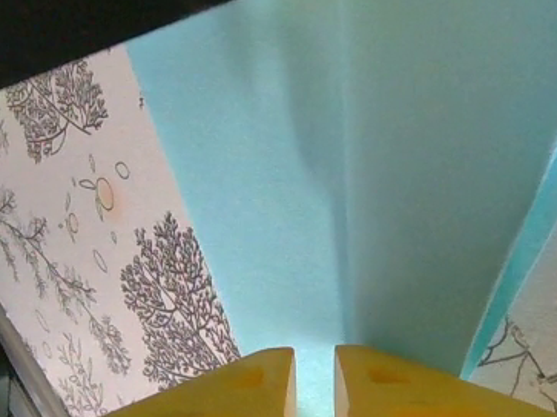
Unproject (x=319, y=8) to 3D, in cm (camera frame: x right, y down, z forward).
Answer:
(0.6, -3.1, 9.1)

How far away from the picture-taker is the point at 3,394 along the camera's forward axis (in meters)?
0.28

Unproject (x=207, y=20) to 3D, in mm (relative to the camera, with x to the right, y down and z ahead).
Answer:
(-13, -36, 112)

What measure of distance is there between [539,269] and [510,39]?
1.18 inches

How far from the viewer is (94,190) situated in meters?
0.17

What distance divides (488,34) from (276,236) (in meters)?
0.06

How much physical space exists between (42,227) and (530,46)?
0.17 m

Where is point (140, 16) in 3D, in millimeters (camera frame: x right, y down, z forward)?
(-11, -16, 48)

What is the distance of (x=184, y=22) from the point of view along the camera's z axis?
0.12 m

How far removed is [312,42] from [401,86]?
18 millimetres

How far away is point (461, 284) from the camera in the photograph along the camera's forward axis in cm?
8.7

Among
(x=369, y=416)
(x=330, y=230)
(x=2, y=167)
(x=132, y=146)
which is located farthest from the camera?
(x=2, y=167)

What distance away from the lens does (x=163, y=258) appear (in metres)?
0.15

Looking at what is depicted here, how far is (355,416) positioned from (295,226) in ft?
0.14

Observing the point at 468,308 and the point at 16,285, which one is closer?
the point at 468,308

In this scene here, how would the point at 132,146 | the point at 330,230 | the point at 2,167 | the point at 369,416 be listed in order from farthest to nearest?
the point at 2,167 > the point at 132,146 > the point at 330,230 > the point at 369,416

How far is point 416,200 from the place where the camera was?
0.09 meters

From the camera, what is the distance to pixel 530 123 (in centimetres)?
7.2

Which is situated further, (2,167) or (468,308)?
(2,167)

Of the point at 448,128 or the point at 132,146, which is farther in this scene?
the point at 132,146

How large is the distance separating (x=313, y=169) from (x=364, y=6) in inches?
1.15

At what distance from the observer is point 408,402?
0.07m

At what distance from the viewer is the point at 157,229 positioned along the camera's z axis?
14.7cm
